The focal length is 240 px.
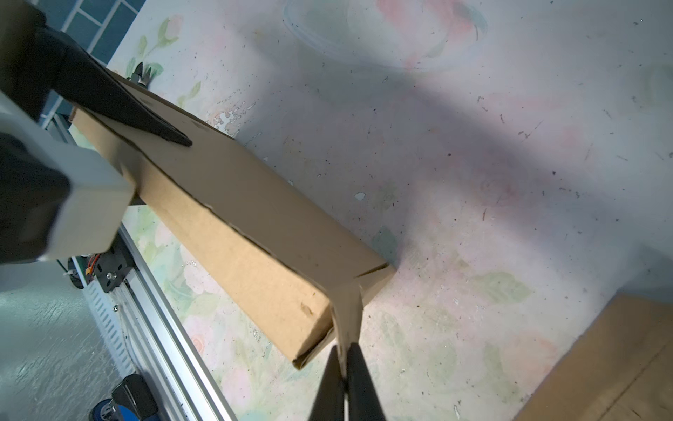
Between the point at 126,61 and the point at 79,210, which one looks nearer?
the point at 79,210

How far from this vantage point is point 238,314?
321 millimetres

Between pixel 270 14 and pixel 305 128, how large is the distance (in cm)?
18.9

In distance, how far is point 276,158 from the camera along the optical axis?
32.8cm

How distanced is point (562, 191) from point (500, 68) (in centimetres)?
13.5

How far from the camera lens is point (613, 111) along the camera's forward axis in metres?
0.222

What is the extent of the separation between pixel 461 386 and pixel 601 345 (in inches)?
4.62

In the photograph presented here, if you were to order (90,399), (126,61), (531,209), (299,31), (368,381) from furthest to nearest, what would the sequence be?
(126,61), (90,399), (299,31), (531,209), (368,381)

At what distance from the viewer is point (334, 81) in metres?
0.313

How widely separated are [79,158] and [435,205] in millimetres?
263

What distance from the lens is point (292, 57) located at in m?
0.338

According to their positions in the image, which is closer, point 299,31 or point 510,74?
point 510,74

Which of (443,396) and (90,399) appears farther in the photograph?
(90,399)

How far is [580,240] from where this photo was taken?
219mm

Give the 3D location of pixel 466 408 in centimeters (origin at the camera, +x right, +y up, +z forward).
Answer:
(12.2, -17.2, 23.3)

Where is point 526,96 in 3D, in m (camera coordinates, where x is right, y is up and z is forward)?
(0.190, 0.120, 0.245)

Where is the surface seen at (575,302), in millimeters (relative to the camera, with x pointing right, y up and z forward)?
(212, -69, 215)

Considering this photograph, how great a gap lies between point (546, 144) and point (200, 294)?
45.7 cm

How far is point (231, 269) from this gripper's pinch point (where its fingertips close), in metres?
0.072

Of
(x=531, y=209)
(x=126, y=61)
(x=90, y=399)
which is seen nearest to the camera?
(x=531, y=209)

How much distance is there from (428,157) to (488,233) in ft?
0.317

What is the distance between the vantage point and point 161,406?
1.128 ft

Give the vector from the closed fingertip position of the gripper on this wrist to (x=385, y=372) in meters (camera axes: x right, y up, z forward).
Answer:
(0.047, -0.103, 0.164)

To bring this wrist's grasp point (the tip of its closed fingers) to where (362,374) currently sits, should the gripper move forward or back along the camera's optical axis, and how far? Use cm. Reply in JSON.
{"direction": "back", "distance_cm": 1.8}

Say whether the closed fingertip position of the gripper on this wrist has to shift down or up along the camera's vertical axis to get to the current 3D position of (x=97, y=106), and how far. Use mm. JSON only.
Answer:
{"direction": "up", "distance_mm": 108}

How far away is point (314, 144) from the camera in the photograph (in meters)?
0.313

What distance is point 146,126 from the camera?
152 millimetres
